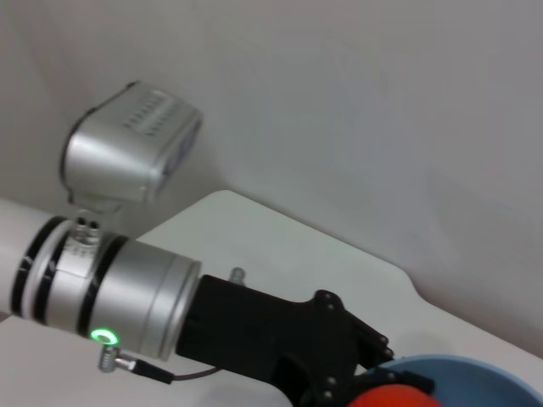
Range to the point at 8,51? Use centimeters. No need to be exact. Answer: 126 cm
Range to the point at 381,17? Use centimeters. No need to be exact. Answer: 41 cm
Range to the point at 417,100? Use centimeters. No need to be exact. Answer: 42 cm
Range to the point at 9,158? Use centimeters. No need to be exact. Answer: 138 cm
Range to the point at 498,287? Use centimeters. No need to be exact. Answer: 46 cm
Range to the point at 43,372? Use centimeters. No need to be exact. Answer: 57 cm
What's the range from the camera to the point at 89,356? Use centimeters. No need to be exact. Answer: 57 cm
